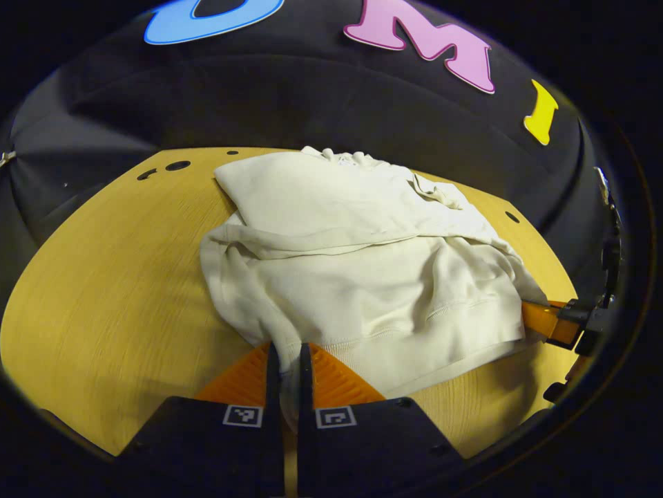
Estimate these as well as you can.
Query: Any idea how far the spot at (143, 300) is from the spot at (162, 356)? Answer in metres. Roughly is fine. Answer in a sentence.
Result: The 3D distance between the spot at (143, 300) and the spot at (162, 356) comes to 0.06 metres.
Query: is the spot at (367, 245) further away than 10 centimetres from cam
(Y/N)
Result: Y
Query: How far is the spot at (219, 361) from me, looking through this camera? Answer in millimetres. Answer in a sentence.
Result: The spot at (219, 361) appears at a camera distance of 116 millimetres.
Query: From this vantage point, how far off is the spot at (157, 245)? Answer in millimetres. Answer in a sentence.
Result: The distance between the lens and the spot at (157, 245) is 179 millimetres.
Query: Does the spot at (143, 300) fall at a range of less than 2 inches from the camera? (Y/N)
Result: N
